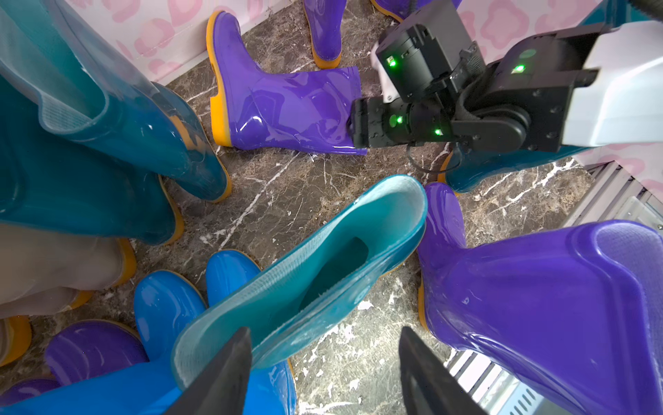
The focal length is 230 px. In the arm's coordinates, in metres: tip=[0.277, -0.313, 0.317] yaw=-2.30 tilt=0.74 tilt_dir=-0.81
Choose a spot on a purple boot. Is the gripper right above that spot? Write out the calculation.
Purple boot: at (287, 108)
Spot straight below the gripper: (310, 289)
Gap right in the picture ≈ -0.046 m
Gap up in the picture ≈ 0.290 m
Picture right, in the arm's axes = (cos(yaw), sin(yaw)) = (cos(-2.30), sin(-2.30)) = (-0.666, -0.746)
Picture up, in the arm's axes = (-sin(yaw), cos(yaw)) = (0.746, -0.666)
Move = gap right × picture right + gap up × picture up = -0.046 × (-0.666, -0.746) + 0.290 × (0.746, -0.666) = (0.247, -0.159) m
Goal = tip + move = (0.277, -0.313) + (0.247, -0.159) = (0.524, -0.472) m
Distance to move = √(0.247² + (-0.159)²) = 0.294 m
Lined up (within 0.02 m)? 0.294 ≥ 0.02, so no
